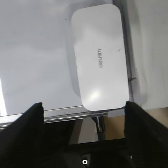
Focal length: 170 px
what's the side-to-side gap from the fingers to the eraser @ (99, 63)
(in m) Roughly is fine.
Right by 0.02 meters
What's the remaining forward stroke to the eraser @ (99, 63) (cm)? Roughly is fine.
Approximately 10 centimeters
